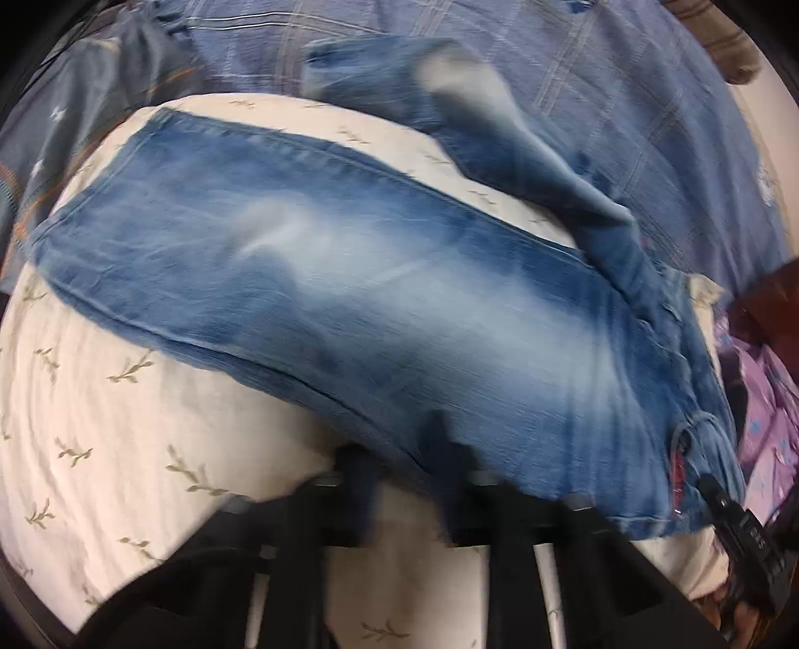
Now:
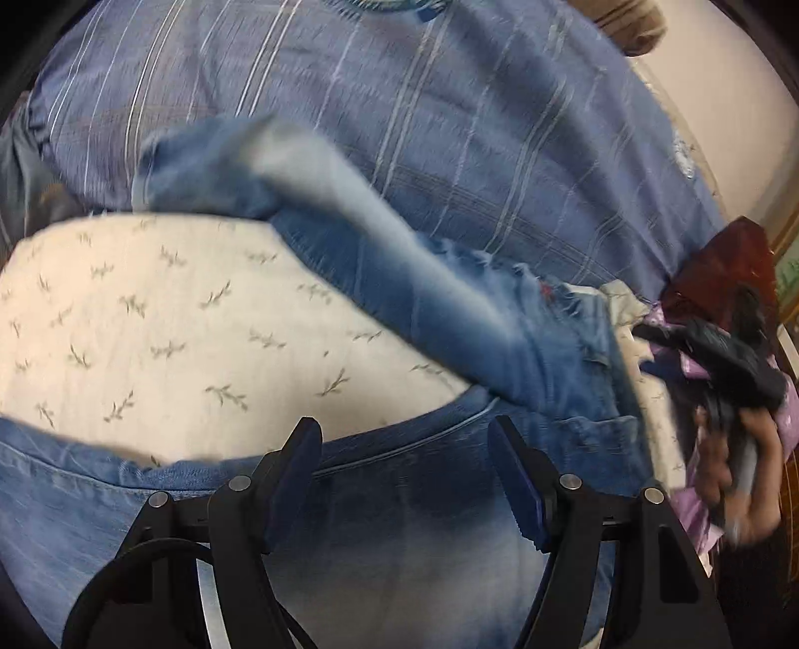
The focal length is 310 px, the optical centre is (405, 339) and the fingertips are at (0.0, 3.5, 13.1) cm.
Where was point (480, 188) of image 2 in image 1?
[604, 163]
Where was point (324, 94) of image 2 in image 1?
[490, 48]
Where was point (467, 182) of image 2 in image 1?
[595, 155]
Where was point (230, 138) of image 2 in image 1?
[412, 53]
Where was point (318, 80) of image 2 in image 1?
[486, 35]
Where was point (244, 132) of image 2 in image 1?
[427, 51]
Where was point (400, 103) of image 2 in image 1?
[553, 75]
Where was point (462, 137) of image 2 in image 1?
[597, 116]
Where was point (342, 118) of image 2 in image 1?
[506, 71]
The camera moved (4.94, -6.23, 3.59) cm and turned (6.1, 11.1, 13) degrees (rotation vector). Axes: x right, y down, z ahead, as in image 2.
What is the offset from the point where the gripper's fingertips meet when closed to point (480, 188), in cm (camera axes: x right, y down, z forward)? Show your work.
Same point in image 1: (604, 163)
Lens distortion: too large to triangulate
Depth by eye ≈ 26.4 cm
Right of the camera ≈ 7.2 cm
Down from the camera ≈ -14.4 cm
From the fingertips = (right, down, depth) - fingertips = (7.2, -14.4, 26.4) - (0.0, 3.5, 13.1) = (7.2, -17.9, 13.3) cm
Between the fingers? no
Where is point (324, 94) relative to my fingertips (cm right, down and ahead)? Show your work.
Same point in image 1: (490, 48)
Lens distortion: too large to triangulate
Depth by eye ≈ 19.0 cm
Right of the camera ≈ -6.7 cm
Down from the camera ≈ -20.4 cm
From the fingertips = (right, down, depth) - fingertips = (-6.7, -20.4, 19.0) - (0.0, 3.5, 13.1) = (-6.7, -23.9, 5.9) cm
Between the fingers? no
